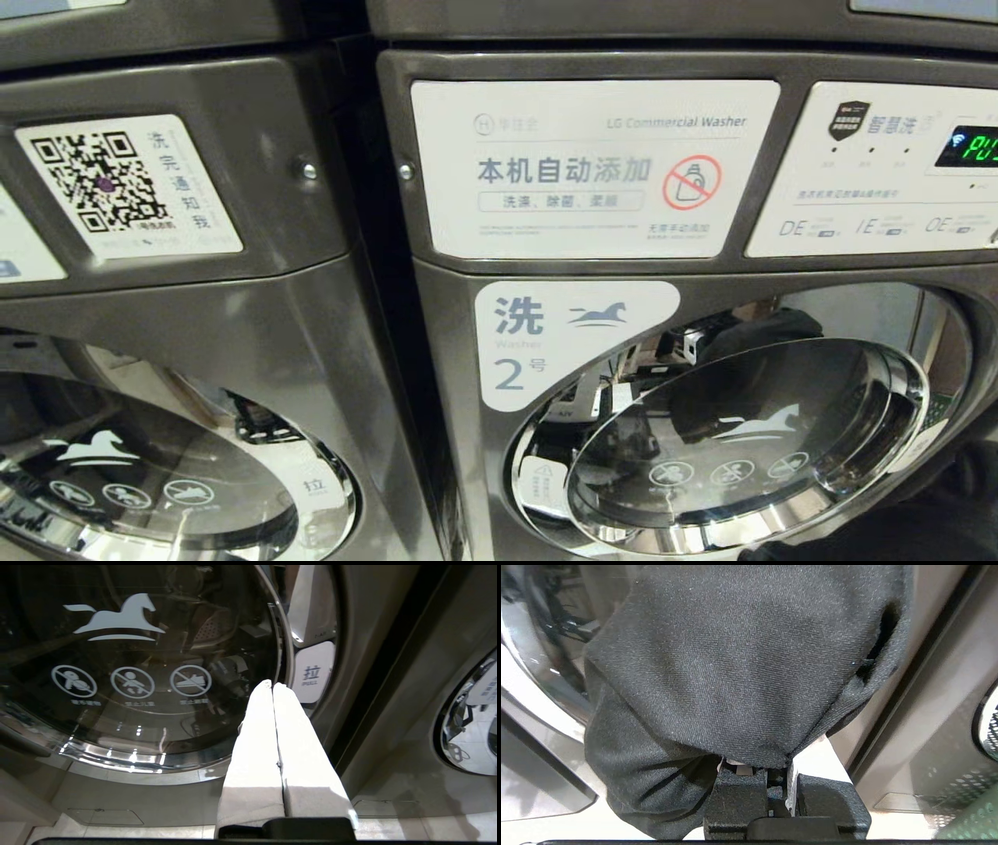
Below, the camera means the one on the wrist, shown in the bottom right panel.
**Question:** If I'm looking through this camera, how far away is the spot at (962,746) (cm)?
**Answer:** 45.6 centimeters

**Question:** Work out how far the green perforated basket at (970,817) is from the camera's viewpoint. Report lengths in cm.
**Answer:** 54.3 centimeters

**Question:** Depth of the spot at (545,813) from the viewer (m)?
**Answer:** 0.680 meters

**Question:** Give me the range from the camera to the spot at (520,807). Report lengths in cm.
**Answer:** 64.3 centimeters

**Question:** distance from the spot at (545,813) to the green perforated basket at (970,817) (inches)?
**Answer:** 41.8 inches

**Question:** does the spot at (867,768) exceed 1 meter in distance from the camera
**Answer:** no

